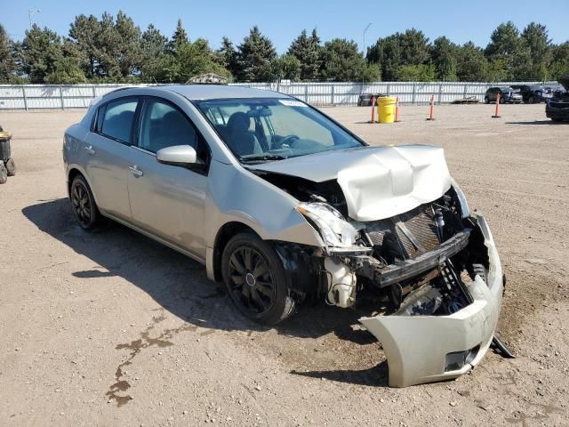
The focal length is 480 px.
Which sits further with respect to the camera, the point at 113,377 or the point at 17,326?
the point at 17,326

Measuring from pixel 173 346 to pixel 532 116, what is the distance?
84.4 feet

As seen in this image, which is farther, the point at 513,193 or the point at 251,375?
the point at 513,193

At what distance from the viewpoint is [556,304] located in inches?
160

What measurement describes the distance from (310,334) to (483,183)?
6.15 metres

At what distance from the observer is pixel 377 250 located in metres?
3.35

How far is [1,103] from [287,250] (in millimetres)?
41612

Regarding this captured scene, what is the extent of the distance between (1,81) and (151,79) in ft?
73.4

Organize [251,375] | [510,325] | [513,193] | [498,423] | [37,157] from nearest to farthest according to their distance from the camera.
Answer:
[498,423] < [251,375] < [510,325] < [513,193] < [37,157]

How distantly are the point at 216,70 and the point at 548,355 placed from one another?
5070cm

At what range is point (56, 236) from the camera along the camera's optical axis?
6.02 metres

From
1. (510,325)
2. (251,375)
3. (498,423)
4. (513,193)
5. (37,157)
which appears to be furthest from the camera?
(37,157)

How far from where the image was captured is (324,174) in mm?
3307

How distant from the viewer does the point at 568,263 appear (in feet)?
16.1

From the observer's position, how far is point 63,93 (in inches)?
1539

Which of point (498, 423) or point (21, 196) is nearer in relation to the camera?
point (498, 423)

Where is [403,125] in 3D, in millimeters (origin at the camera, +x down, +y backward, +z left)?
(-3848, -21188, -5215)

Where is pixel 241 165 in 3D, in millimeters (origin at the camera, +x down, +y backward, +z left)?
(-380, -3777, 338)

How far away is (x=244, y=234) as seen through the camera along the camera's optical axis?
3631 mm

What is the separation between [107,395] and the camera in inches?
117

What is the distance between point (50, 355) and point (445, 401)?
8.83 ft

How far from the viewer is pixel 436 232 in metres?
3.79

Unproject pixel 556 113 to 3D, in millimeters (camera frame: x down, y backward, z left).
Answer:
(-4129, -19906, -11213)
